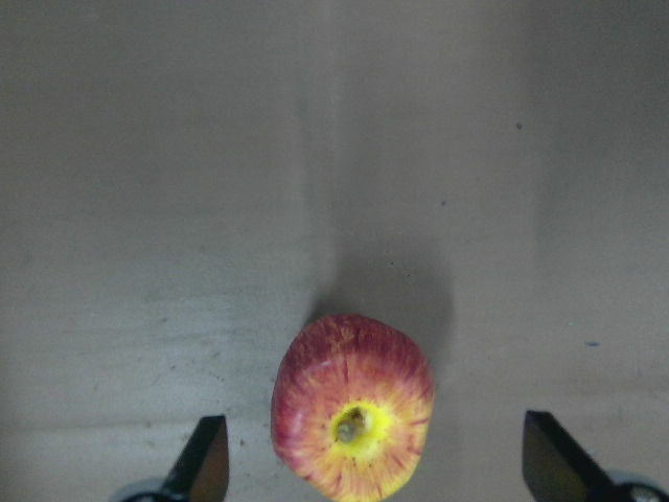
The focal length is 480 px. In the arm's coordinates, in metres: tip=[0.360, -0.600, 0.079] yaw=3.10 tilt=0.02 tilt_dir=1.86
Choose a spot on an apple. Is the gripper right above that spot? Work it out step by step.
Apple: at (353, 394)
Where the gripper would land: (370, 410)
Offset right in the picture ≈ -0.006 m
Offset up in the picture ≈ 0.007 m
Picture right, in the arm's axes = (cos(yaw), sin(yaw)) = (cos(3.10), sin(3.10)) = (-0.999, 0.042)
Picture up, in the arm's axes = (-sin(yaw), cos(yaw)) = (-0.042, -0.999)
Move = offset right × picture right + offset up × picture up = -0.006 × (-0.999, 0.042) + 0.007 × (-0.042, -0.999) = (0.006, -0.007) m
Goal = tip + move = (0.360, -0.600) + (0.006, -0.007) = (0.366, -0.607) m
Distance to move = √(0.006² + (-0.007)²) = 0.009 m
Lined up (within 0.02 m)? 0.009 < 0.02, so yes
